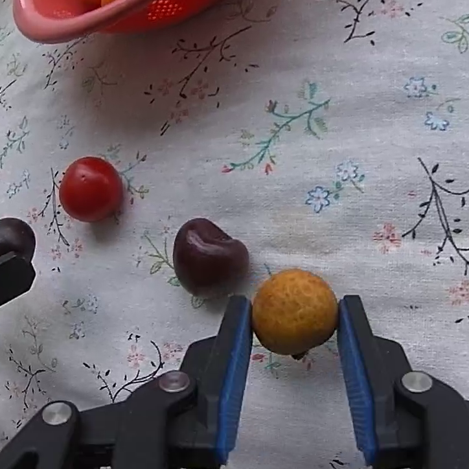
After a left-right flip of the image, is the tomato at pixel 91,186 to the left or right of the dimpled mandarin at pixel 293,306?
Right.

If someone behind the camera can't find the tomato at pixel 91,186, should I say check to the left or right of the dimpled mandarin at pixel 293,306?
Left.

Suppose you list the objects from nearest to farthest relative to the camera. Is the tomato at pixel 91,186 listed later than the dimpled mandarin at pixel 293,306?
Yes.

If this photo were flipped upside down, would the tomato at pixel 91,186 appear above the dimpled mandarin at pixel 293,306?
No.

